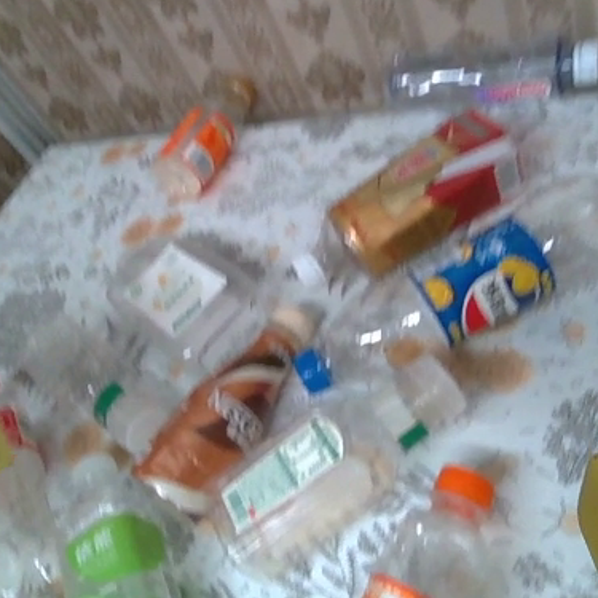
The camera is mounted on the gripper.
Query: Give me the range from the camera to the orange-capped bottle @ (198, 150).
(a) 39.4 centimeters
(b) 62.9 centimeters
Result: b
Query: Before the grasp: does the orange-capped bottle @ (198, 150) fit within a 4 centimeters grip aperture?
(a) Yes
(b) No
Result: b
